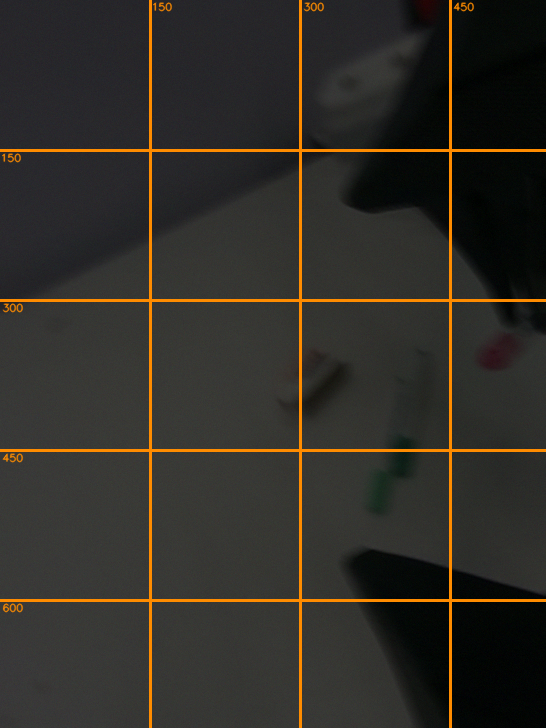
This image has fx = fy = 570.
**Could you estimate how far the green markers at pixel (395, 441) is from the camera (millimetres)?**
Around 442 millimeters.

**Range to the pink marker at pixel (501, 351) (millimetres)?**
Around 255 millimeters.

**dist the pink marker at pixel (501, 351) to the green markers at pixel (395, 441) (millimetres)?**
Around 198 millimeters.

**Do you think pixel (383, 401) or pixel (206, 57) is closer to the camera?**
Pixel (383, 401).

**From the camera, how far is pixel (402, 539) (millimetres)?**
Around 391 millimeters.

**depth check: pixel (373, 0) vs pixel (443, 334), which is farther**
Pixel (373, 0).

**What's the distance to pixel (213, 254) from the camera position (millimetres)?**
Around 721 millimeters.

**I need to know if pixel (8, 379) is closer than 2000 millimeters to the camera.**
Yep.

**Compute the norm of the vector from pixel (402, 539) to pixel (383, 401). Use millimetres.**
Around 125 millimeters.

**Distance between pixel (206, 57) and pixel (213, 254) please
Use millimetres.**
Around 260 millimeters.

